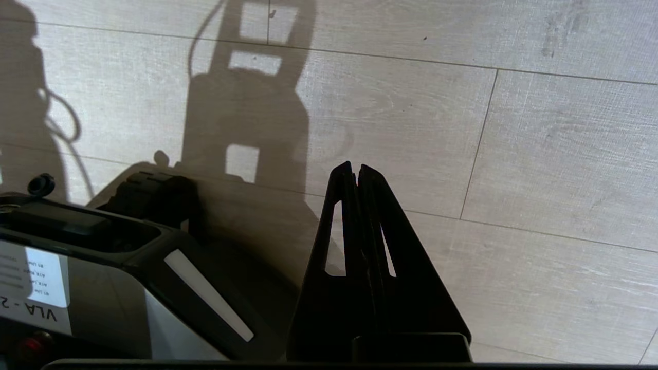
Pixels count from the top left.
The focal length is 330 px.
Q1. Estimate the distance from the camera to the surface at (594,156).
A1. roughly 0.404 meters

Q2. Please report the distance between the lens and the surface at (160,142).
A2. roughly 0.514 meters

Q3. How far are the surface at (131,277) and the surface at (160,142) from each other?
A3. roughly 0.296 meters

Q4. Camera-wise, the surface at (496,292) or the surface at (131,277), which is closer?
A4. the surface at (131,277)

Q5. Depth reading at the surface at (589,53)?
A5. roughly 0.373 meters

